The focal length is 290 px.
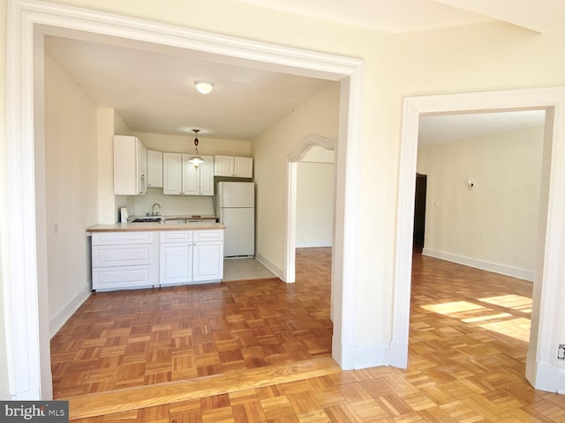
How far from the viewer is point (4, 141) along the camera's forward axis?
1474mm

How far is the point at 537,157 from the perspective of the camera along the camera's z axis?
4863mm

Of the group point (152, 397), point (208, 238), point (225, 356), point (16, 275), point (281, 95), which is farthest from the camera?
point (208, 238)

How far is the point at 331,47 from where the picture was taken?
6.73ft

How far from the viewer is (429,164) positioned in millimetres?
6945

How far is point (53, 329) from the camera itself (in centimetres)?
272

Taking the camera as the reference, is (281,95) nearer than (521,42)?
No

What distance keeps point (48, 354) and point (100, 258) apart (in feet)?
7.64

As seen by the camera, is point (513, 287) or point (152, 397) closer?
point (152, 397)

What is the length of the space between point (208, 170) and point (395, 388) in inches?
205

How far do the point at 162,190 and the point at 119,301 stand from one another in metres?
3.02

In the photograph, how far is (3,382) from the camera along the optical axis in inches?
59.7

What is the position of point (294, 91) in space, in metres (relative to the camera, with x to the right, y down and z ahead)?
(0.14, -1.43, 3.41)

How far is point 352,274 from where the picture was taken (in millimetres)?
2182

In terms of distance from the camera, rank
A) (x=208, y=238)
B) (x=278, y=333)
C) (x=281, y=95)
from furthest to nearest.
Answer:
(x=208, y=238)
(x=281, y=95)
(x=278, y=333)

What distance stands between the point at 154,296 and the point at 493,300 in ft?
15.1

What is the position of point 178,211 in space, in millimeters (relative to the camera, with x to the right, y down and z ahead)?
(-2301, 10, 6383)

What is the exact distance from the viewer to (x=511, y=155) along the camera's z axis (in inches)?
206

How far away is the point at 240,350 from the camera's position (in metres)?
2.49

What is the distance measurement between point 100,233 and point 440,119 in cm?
520

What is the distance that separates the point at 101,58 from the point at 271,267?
3.79 m

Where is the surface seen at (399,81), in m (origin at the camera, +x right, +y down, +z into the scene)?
(0.88, -0.98, 2.18)

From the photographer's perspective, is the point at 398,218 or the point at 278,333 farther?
the point at 278,333
